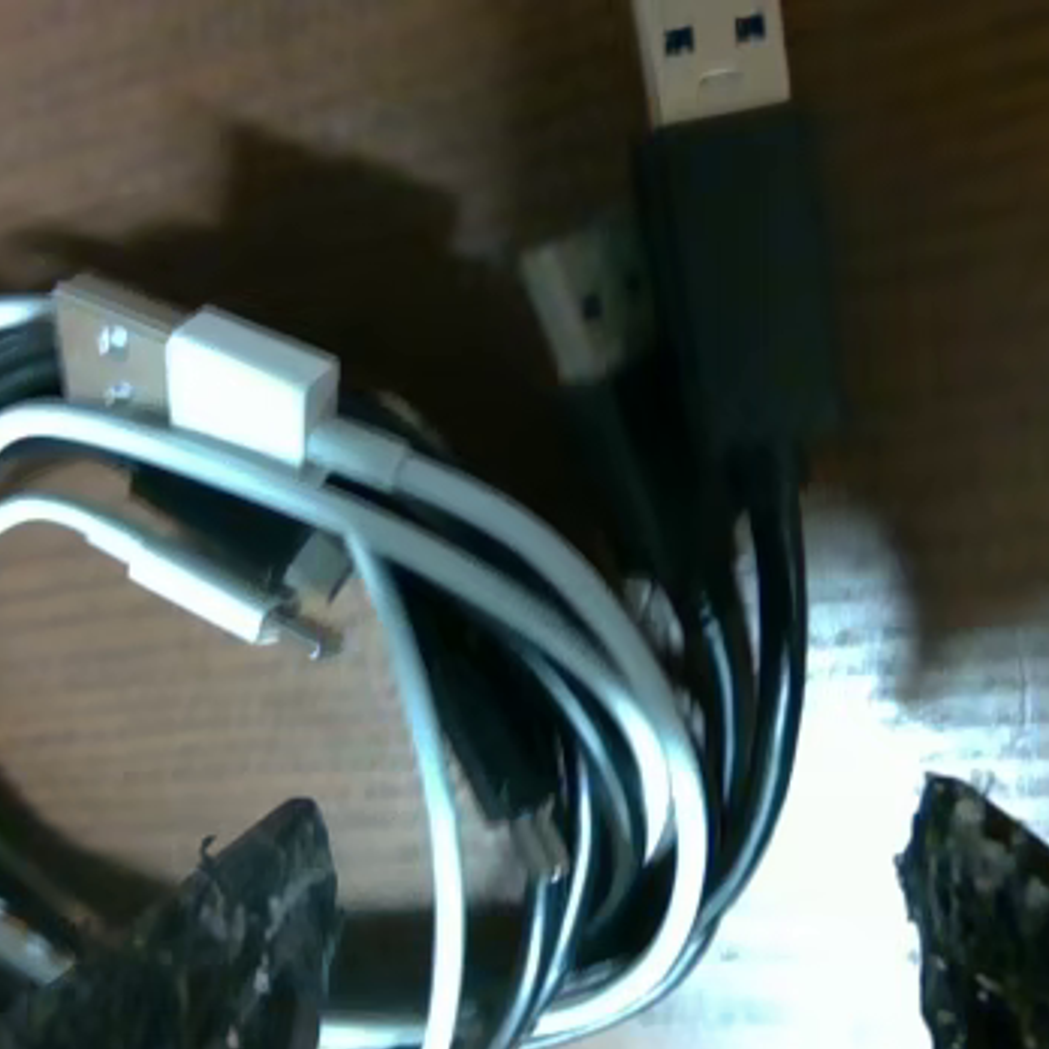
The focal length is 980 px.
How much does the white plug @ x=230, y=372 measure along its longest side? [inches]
Best guess, 0.6 in.

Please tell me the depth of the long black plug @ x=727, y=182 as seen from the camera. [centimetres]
That's 8.0 cm.

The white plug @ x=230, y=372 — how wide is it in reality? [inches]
Roughly 0.4 in.

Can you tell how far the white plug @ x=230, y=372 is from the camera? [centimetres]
I'd say 9.1 cm.

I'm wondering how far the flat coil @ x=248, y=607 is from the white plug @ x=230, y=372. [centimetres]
approx 2.7 cm

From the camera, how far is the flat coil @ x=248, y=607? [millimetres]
Approximately 104 mm.

